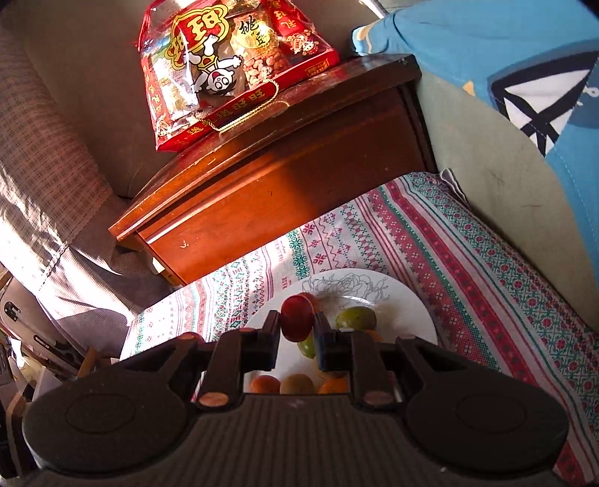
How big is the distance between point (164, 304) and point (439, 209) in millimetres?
438

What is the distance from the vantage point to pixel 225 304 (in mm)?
373

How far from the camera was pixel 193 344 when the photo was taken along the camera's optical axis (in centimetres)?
8.3

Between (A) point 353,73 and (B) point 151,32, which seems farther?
(B) point 151,32

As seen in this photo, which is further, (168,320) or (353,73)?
(168,320)

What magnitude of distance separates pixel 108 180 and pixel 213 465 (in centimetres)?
93.6

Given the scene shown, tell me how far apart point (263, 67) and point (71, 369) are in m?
0.987

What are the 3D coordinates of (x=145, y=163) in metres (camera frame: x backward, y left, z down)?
(-0.732, 0.458, -0.271)

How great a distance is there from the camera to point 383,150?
335 mm

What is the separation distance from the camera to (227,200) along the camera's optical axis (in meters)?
0.371

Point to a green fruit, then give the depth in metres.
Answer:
(356,318), 0.225 metres

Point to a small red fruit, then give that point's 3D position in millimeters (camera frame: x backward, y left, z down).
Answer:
(296, 318), at (-137, 0, 33)

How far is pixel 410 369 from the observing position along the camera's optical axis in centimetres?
7.0

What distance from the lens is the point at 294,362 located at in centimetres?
25.1

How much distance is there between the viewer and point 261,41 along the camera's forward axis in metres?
0.381

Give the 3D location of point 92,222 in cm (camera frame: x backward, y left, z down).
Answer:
(-52.6, 47.6, -6.9)

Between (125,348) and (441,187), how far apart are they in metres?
0.572

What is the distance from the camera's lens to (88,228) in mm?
513

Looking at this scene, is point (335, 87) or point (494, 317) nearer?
point (494, 317)
